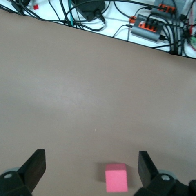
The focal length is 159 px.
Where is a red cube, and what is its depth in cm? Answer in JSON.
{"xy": [116, 177], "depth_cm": 44.7}
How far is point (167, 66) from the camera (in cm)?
51.5
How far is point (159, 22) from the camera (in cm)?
50.7
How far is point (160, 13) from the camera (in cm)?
50.8
